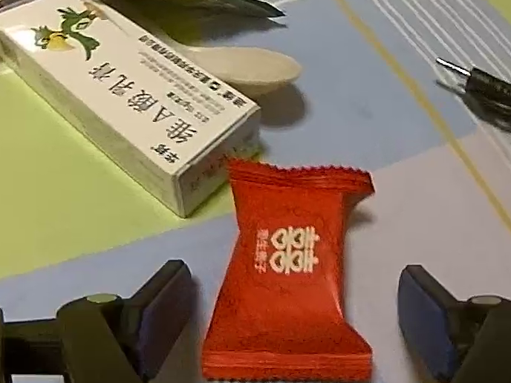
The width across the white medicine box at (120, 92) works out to 4.3 centimetres.
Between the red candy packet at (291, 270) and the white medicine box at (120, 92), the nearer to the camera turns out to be the red candy packet.
